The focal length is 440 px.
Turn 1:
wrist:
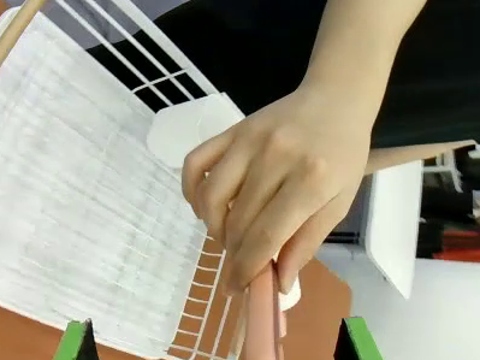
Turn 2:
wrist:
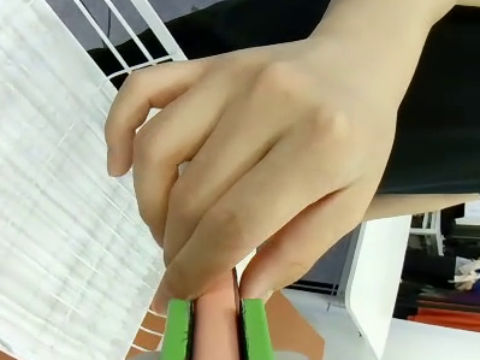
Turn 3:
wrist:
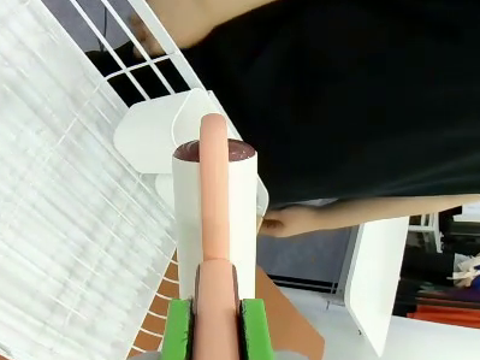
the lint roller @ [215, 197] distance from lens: 6 inches
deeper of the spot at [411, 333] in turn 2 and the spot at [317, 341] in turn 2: the spot at [411, 333] in turn 2
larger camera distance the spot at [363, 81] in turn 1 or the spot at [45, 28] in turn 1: the spot at [45, 28] in turn 1
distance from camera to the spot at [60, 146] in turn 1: 19 inches
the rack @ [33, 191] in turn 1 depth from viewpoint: 18 inches
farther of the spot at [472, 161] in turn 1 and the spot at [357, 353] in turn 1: the spot at [472, 161] in turn 1
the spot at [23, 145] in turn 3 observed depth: 16 inches
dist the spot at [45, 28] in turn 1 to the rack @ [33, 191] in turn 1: 8 inches
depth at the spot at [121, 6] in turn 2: 60 inches
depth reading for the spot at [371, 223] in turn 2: 55 inches
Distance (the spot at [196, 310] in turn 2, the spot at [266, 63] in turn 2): 4 inches
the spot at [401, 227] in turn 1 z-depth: 63 inches
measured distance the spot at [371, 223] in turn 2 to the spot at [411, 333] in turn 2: 27 inches
